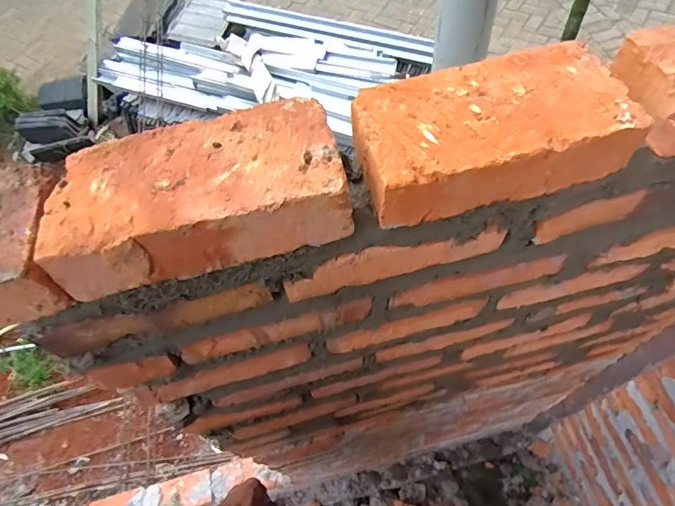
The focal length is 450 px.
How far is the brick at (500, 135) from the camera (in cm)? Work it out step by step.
Edges: (365, 177), (644, 108)
Actual size ≈ 17.6 cm
Apparent size = √((644 − 365)² + (177 − 108)²) = 287 px
Distance = focal length × actual size / apparent size = 450 × 17.6 / 287 = 27.6 cm
